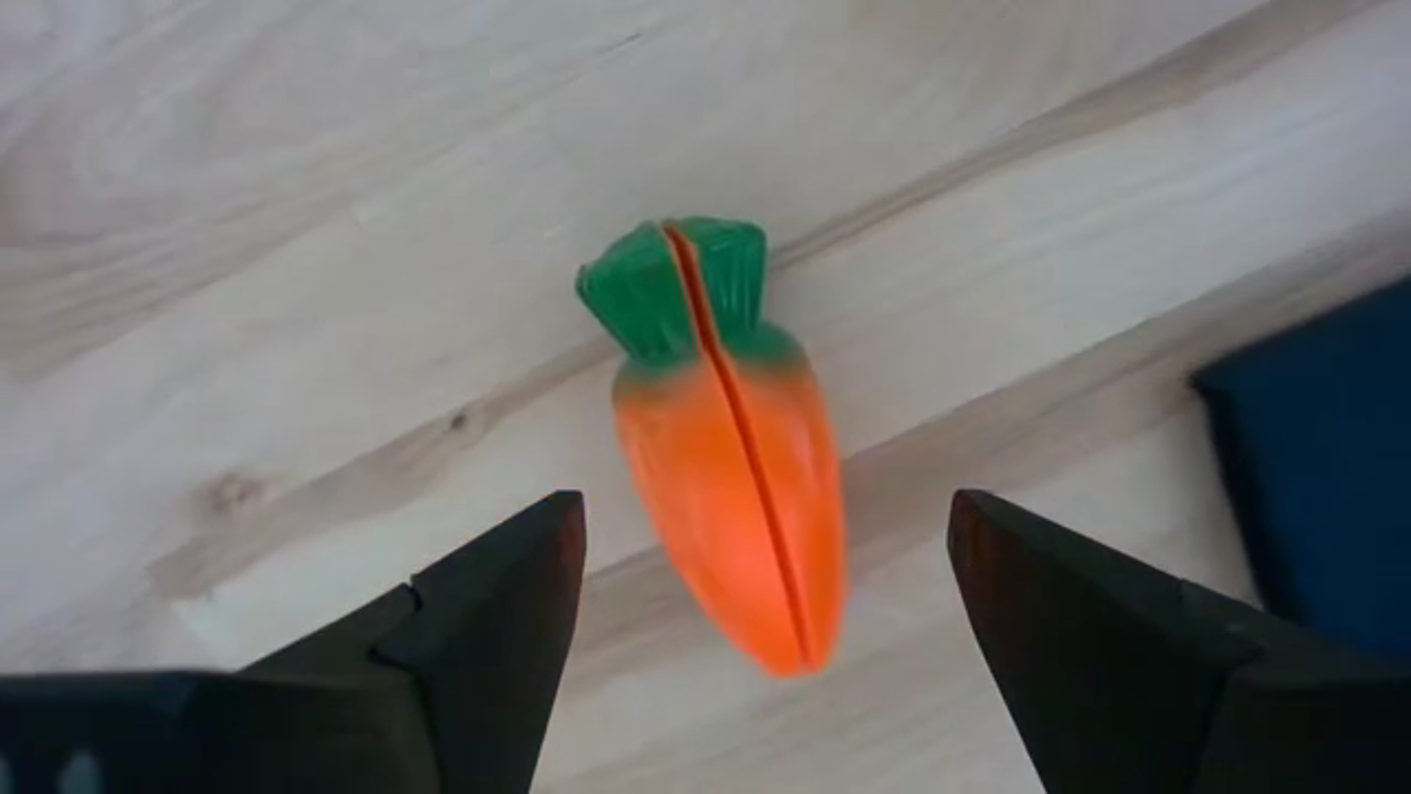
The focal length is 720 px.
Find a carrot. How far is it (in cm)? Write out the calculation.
Position in the image: (717, 398)
Edges: (656, 225), (805, 671)
Size in pixels = √((805 − 656)² + (671 − 225)²) = 470 px
Actual size ≈ 8.5 cm
Depth = focal length × actual size / size in pixels = 720 × 8.5 / 470 = 13.0 cm
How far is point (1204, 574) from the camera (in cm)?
16.2
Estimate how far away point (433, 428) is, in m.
0.157
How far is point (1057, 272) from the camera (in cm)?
14.5
